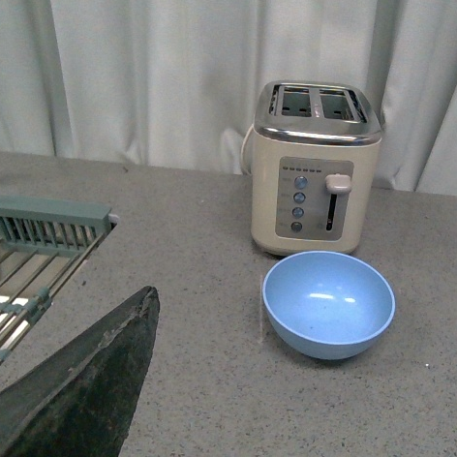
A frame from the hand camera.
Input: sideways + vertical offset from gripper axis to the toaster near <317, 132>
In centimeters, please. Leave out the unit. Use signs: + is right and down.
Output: (3.2, 5.2)
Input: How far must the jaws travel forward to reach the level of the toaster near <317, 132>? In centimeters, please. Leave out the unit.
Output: 34.3
